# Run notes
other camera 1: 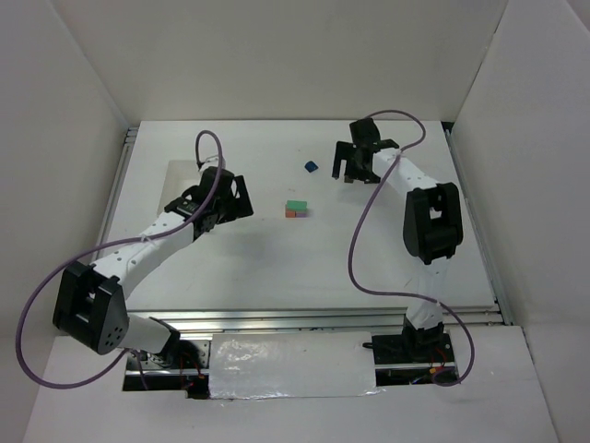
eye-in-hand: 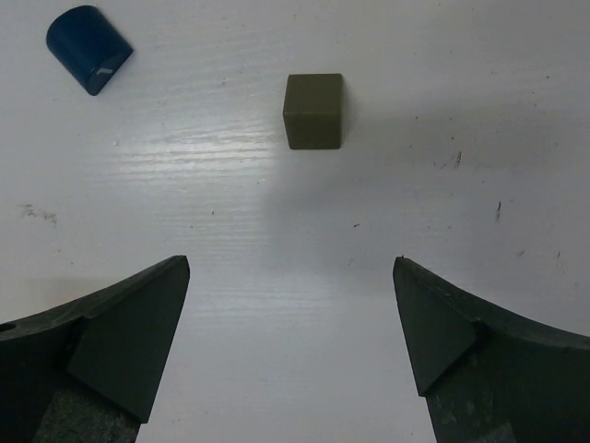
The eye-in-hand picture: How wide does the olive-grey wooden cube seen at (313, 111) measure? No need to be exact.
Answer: Best guess: 1 inch.
